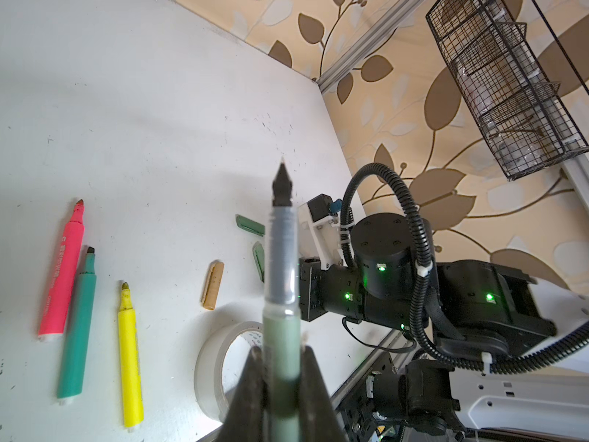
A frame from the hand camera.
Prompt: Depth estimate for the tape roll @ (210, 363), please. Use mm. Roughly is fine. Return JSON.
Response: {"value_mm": 252}

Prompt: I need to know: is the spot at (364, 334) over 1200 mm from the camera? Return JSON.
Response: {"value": false}

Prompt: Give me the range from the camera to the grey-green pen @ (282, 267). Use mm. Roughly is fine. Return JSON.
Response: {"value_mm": 70}

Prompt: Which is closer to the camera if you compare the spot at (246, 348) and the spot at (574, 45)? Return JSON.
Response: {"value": "spot at (246, 348)"}

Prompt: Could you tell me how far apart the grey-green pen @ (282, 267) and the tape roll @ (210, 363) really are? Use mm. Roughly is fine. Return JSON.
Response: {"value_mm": 237}

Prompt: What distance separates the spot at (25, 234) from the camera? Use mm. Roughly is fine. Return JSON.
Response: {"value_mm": 206}

